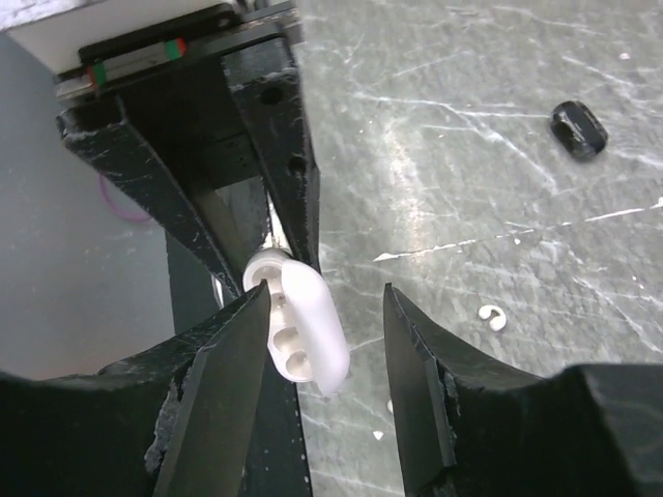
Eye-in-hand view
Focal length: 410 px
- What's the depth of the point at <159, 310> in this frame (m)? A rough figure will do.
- 0.44 m
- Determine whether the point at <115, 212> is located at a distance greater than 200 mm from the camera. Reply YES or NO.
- YES
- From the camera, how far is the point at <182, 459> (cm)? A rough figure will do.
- 7 cm
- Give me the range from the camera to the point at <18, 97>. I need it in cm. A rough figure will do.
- 51 cm
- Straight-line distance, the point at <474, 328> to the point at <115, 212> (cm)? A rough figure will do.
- 42 cm
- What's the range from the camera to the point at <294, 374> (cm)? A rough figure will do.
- 19 cm
